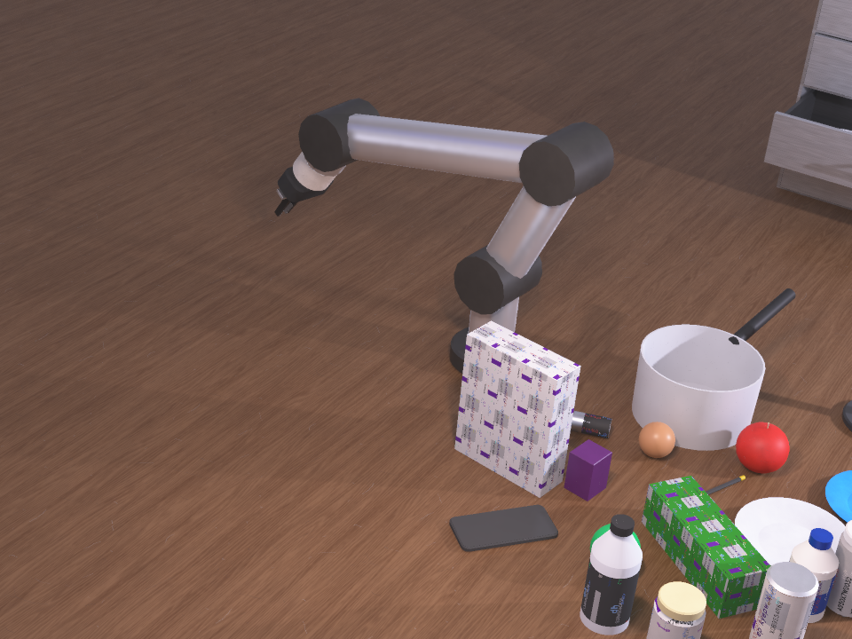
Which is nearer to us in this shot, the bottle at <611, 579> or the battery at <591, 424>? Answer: bottle
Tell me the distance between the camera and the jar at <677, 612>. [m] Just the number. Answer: 1.72
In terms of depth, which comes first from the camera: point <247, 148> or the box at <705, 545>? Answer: box at <705, 545>
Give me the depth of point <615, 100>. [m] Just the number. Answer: 3.44
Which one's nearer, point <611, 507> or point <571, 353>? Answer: point <611, 507>
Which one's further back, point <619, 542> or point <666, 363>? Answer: point <666, 363>
